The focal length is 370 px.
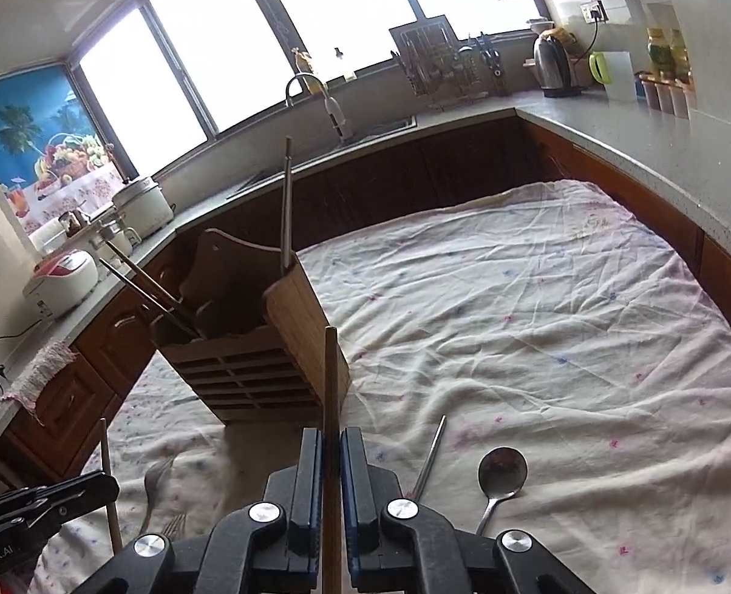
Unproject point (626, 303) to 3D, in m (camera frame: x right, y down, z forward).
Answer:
(0.257, -0.003, 0.302)

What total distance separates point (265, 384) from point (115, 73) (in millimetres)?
2560

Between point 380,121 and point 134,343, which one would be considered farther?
point 380,121

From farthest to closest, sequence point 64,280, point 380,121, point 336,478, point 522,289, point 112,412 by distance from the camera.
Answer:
1. point 380,121
2. point 64,280
3. point 112,412
4. point 522,289
5. point 336,478

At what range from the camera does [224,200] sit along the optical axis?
1.455 m

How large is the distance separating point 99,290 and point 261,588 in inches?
57.42

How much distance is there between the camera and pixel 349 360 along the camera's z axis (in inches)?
15.29

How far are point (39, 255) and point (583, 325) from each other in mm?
1942

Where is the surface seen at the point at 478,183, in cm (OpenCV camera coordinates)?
(39.7, -40.0, 122.5)

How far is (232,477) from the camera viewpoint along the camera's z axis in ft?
0.985

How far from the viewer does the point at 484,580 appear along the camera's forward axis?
0.059 m

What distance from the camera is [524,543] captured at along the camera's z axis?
0.205 feet

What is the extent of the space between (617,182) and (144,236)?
192.2 centimetres

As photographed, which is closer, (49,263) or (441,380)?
(441,380)

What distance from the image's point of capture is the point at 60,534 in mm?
278

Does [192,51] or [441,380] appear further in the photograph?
[192,51]

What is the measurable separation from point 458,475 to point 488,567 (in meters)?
0.195

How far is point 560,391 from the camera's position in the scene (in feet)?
0.864

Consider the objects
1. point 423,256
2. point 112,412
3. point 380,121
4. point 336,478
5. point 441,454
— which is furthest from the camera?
point 380,121

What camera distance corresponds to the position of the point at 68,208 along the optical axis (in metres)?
1.548

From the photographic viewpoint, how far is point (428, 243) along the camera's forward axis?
54.0 centimetres

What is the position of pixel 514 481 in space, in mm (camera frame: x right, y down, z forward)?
(101, 116, 209)

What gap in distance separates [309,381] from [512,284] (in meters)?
0.247
